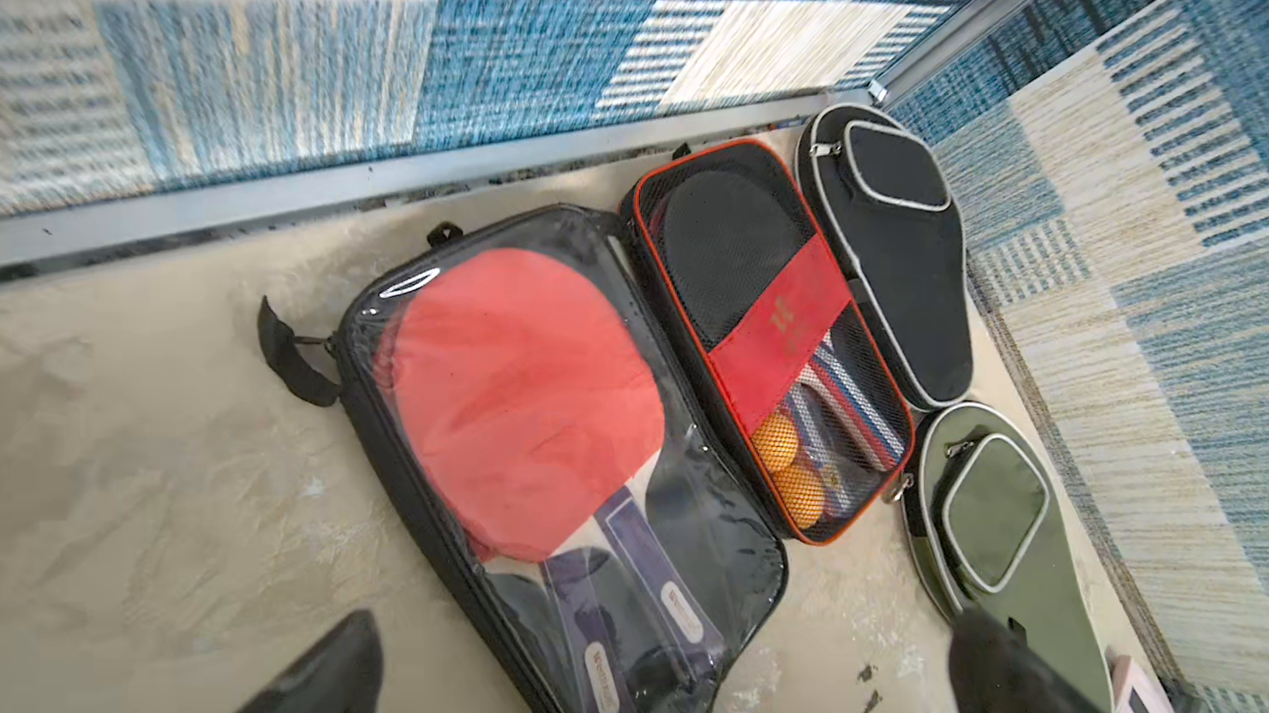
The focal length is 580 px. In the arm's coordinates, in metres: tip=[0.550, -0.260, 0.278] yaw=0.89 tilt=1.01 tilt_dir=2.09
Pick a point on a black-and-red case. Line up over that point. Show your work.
Black-and-red case: at (797, 391)
Going straight down, the gripper lands at: (435, 609)
Error right in the image ≈ 0.214 m
Error up in the image ≈ 0.125 m
Image right, in the arm's axes = (cos(yaw), sin(yaw)) = (cos(0.89), sin(0.89)) = (0.629, 0.777)
Image up, in the arm's axes = (-sin(yaw), cos(yaw)) = (-0.777, 0.629)
Move = error right × image right + error up × image up = 0.214 × (0.629, 0.777) + 0.125 × (-0.777, 0.629) = (0.037, 0.245) m
Goal = tip + move = (0.550, -0.260) + (0.037, 0.245) = (0.587, -0.015) m
Distance to move = √(0.037² + 0.245²) = 0.248 m
Lined up before moving (within 0.02 m)? 0.248 ≥ 0.02, so no
